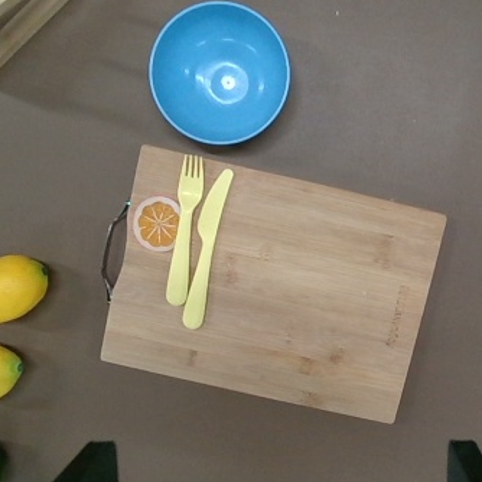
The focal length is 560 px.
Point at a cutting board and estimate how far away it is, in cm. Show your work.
Position in the image: (322, 270)
Endpoints: (124, 252), (421, 321)
Size in the image = √((421 − 124)² + (321 − 252)²) = 305 px
Physical size ≈ 32.4 cm
Distance from the camera = focal length × physical size ÷ size in the image = 560 × 32.4 ÷ 305 = 59.5 cm
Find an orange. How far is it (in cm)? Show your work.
Position in the image: (156, 221)
Endpoints: (149, 249), (162, 196)
Size in the image = √((162 − 149)² + (249 − 196)²) = 55 px
Physical size ≈ 5.8 cm
Distance from the camera = focal length × physical size ÷ size in the image = 560 × 5.8 ÷ 55 = 59.1 cm
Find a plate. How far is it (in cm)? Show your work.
Position in the image: (220, 58)
Endpoints: (219, 2), (219, 143)
Size in the image = 143 − 2 = 141 px
Physical size ≈ 13.4 cm
Distance from the camera = focal length × physical size ÷ size in the image = 560 × 13.4 ÷ 141 = 53.2 cm
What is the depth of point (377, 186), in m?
0.60
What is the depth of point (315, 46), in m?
0.59
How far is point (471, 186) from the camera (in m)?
0.60
